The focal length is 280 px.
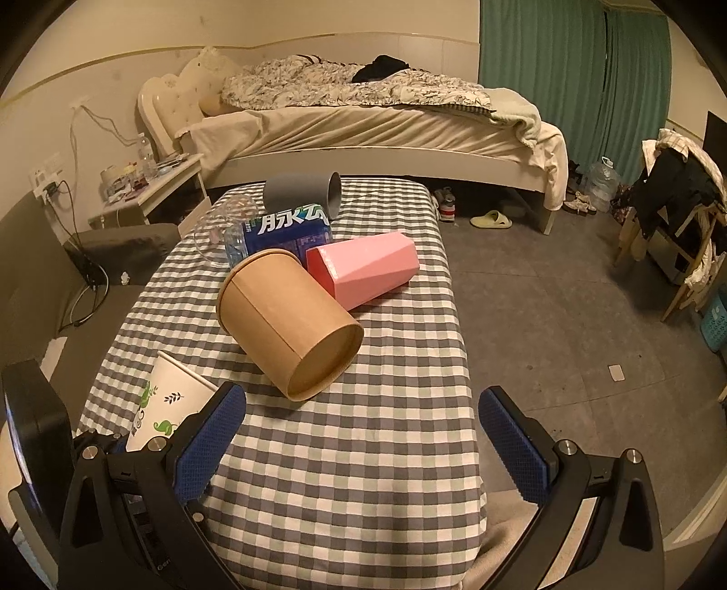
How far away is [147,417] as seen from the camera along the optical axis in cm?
13.4

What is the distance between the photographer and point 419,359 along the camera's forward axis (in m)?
0.233

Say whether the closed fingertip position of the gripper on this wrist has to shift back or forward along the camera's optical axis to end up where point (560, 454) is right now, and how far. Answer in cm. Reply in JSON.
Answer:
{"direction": "back", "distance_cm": 7.0}

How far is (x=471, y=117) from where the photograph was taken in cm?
95.1

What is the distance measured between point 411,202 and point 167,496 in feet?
1.486

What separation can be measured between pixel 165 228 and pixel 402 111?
3.280 feet

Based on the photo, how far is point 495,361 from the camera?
81.3cm

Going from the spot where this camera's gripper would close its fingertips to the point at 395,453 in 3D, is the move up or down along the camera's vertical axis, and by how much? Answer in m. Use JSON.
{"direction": "down", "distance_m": 0.070}

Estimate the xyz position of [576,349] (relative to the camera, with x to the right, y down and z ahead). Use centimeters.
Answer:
(79.0, 16.5, 80.8)

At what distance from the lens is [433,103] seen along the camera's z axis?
0.927 metres

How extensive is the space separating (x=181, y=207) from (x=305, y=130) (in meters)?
0.712

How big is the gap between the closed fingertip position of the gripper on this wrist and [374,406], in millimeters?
87

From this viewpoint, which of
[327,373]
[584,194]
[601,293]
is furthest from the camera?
[584,194]

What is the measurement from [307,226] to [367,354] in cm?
13.8

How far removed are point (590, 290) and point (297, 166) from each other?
1495 millimetres

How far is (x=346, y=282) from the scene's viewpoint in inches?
8.92

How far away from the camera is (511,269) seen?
3.661 feet

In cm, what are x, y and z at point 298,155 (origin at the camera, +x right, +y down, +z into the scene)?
(-29.0, -66.2, 109.8)

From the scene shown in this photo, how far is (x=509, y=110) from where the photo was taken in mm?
881

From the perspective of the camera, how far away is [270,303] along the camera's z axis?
0.177 meters

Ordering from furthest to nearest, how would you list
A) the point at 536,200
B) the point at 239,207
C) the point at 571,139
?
the point at 571,139 → the point at 536,200 → the point at 239,207

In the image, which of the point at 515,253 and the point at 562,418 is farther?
the point at 515,253

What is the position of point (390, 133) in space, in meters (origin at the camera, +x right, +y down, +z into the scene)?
(0.118, -0.735, 1.039)

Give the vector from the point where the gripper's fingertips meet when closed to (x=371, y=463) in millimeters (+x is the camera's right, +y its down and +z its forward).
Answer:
(4, 75, 45)

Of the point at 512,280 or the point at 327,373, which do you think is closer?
the point at 327,373

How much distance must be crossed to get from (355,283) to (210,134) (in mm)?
1345

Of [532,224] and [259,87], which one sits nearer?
[259,87]
